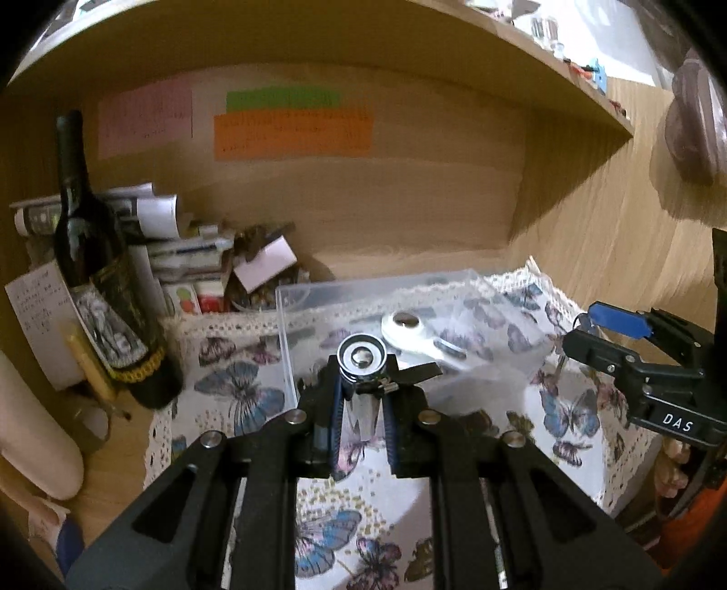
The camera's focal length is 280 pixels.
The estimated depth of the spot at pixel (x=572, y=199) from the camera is 0.352 m.
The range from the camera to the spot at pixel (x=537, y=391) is 0.275 m.
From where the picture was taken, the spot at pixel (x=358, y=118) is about 0.316 m away.
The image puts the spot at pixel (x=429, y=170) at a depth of 0.393 m.
